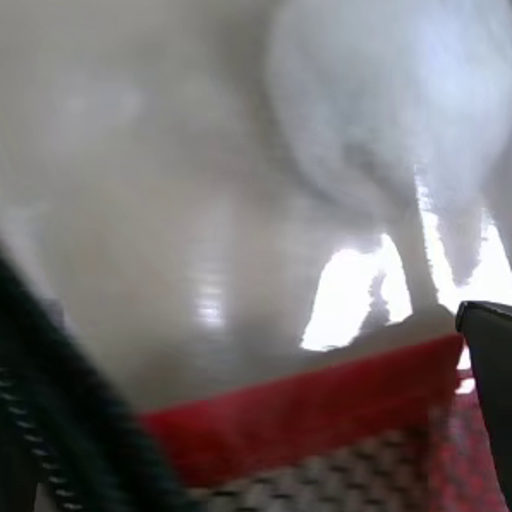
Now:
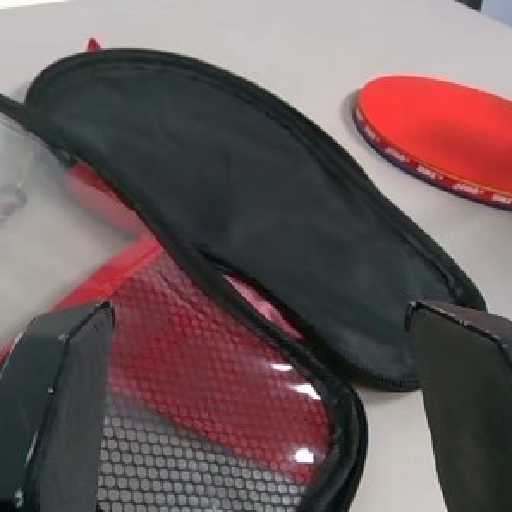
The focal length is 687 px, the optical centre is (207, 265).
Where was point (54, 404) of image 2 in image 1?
on the gripper
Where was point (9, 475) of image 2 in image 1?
on the gripper
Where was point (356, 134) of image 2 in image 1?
out of view
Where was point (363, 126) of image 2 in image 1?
out of view
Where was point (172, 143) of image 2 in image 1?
out of view
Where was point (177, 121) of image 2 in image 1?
out of view
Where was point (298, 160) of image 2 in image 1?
out of view
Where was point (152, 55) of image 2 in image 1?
out of view
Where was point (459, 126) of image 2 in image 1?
out of view
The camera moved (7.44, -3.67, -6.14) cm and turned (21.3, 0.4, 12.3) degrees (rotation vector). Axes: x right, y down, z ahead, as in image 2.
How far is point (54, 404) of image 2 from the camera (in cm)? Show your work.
In image 1: it moves with the camera, so can't triangulate
Depth by eye ≈ 6.8 cm
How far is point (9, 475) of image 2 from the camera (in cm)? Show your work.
In image 1: it moves with the camera, so can't triangulate
Depth by eye ≈ 6.2 cm
